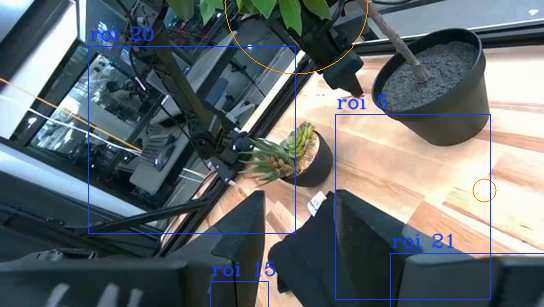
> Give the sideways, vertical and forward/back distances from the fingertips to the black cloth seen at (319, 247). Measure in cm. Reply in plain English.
Looks like 4.6 cm right, 19.7 cm down and 21.3 cm forward.
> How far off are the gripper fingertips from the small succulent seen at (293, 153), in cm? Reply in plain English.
My estimate: 35.3 cm.
